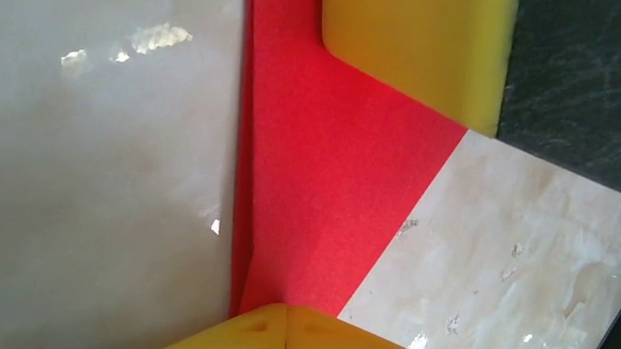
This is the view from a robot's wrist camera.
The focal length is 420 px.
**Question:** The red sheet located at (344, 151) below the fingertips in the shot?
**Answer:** no

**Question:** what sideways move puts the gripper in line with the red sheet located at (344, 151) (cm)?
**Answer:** 1.3 centimetres to the right

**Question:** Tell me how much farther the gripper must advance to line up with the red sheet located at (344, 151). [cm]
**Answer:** 2.1 centimetres

